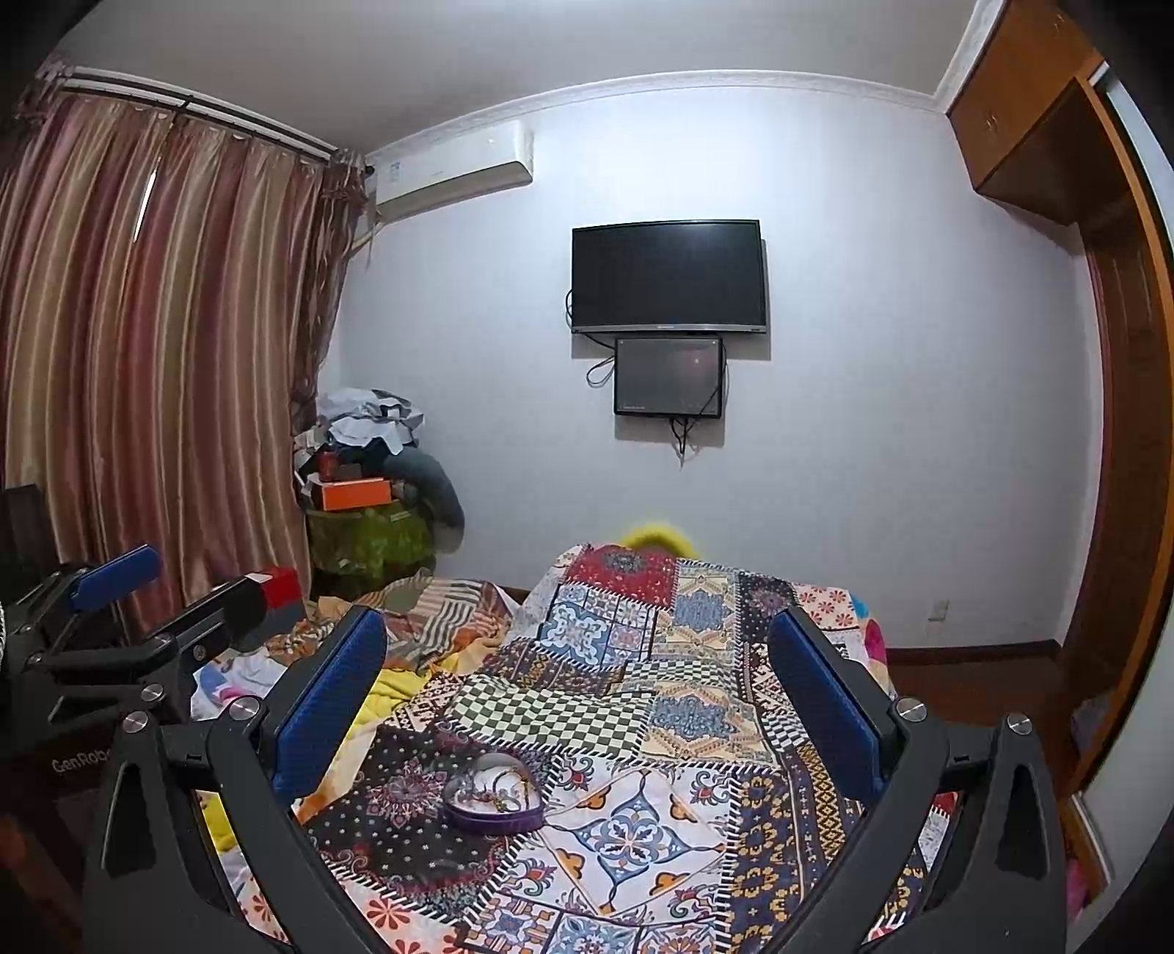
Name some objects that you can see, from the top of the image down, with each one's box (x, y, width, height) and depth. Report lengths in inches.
1. white air conditioner: [376, 121, 157, 101]; 63.8 in
2. black wall-mounted television: [571, 220, 196, 112]; 59.4 in
3. small black monitor: [614, 336, 109, 82]; 62.4 in
4. pile of clothes: [294, 387, 170, 144]; 68.1 in
5. orange box: [312, 478, 80, 33]; 62.5 in
6. patchwork blanket: [307, 545, 584, 409]; 14.5 in
7. yellow cloth: [203, 669, 228, 184]; 25.2 in
8. purple round container: [442, 753, 102, 83]; 13.8 in

